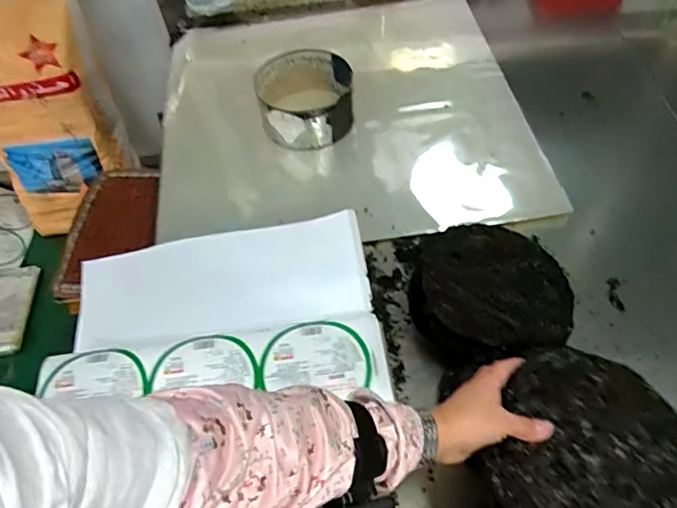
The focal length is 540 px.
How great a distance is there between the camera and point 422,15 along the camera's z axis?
1402 mm

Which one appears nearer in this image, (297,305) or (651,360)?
(651,360)

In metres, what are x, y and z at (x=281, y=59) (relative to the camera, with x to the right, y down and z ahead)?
(-0.116, -0.395, 1.100)

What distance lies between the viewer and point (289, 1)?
1398 mm

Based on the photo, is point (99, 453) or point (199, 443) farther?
point (199, 443)

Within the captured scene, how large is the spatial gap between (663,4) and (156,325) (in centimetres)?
147.2

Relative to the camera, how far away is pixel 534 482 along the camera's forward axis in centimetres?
54.0

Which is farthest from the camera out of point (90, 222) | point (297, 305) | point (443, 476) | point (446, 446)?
point (90, 222)

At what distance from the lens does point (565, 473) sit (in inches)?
21.41

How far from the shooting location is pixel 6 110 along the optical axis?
1.427 meters

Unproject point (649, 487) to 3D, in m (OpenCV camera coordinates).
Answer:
(0.307, 0.231, 0.536)

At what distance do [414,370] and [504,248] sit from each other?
231 millimetres

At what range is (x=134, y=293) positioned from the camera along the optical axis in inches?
37.74

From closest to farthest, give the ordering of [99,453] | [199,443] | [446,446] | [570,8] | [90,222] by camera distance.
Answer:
[99,453] < [199,443] < [446,446] < [90,222] < [570,8]

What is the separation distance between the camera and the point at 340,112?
1011 mm

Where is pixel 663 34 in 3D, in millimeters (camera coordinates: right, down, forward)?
(907, -611, 1511)

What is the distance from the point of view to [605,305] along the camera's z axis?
2.806 feet

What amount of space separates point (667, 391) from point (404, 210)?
0.479m

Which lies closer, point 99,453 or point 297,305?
point 99,453

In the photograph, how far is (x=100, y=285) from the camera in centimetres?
95.7

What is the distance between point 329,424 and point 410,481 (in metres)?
0.347

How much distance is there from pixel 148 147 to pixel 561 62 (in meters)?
1.315

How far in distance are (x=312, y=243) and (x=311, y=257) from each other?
0.025 metres
